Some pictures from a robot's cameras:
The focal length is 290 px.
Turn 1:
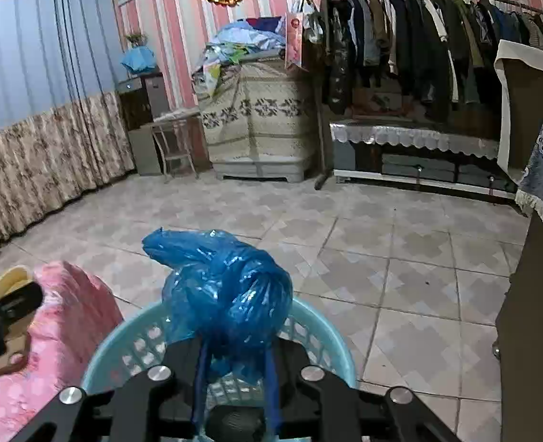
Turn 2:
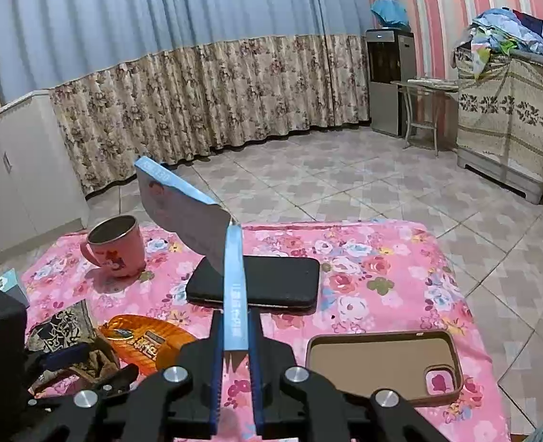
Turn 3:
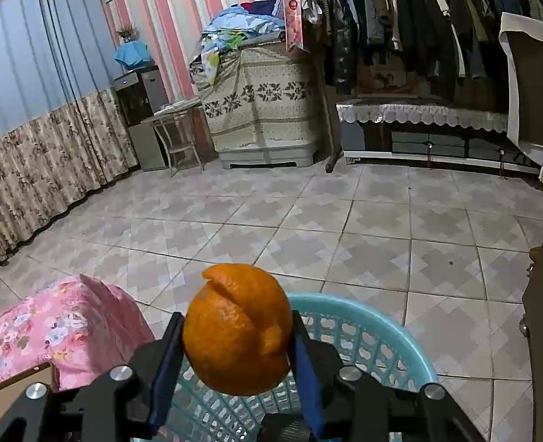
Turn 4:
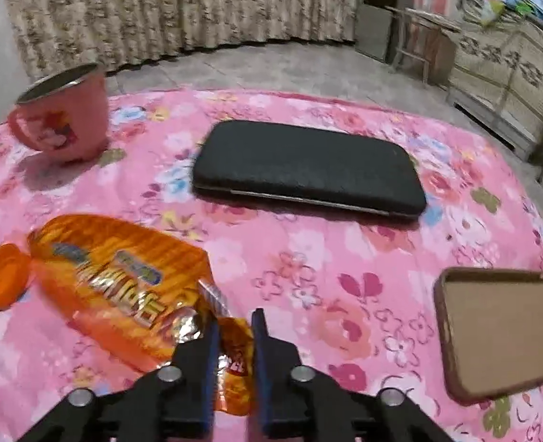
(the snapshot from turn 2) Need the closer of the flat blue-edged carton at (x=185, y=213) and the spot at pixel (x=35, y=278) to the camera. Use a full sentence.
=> Of the flat blue-edged carton at (x=185, y=213) and the spot at pixel (x=35, y=278), the lower depth value goes to the flat blue-edged carton at (x=185, y=213).
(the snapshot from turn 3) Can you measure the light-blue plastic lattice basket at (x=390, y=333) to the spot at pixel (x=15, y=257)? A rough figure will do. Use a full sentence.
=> The estimated distance from the spot at pixel (x=15, y=257) to the light-blue plastic lattice basket at (x=390, y=333) is 2.6 meters.
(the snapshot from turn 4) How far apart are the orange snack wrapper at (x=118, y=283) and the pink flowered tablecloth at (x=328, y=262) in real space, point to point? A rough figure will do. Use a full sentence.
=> The segment joining the orange snack wrapper at (x=118, y=283) and the pink flowered tablecloth at (x=328, y=262) has a length of 0.1 meters.
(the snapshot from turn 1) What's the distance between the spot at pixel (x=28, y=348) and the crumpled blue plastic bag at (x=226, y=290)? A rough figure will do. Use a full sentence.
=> Going straight from the spot at pixel (x=28, y=348) to the crumpled blue plastic bag at (x=226, y=290) covers 0.4 meters.
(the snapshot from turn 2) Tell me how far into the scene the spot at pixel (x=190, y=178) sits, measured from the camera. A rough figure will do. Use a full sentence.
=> The estimated depth of the spot at pixel (x=190, y=178) from the camera is 2.1 meters.
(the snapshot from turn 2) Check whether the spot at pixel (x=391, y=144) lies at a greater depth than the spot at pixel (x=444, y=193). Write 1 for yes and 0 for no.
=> 1
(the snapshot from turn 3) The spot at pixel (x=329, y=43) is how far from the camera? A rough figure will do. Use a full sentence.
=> The camera sees the spot at pixel (x=329, y=43) at a depth of 1.7 meters.
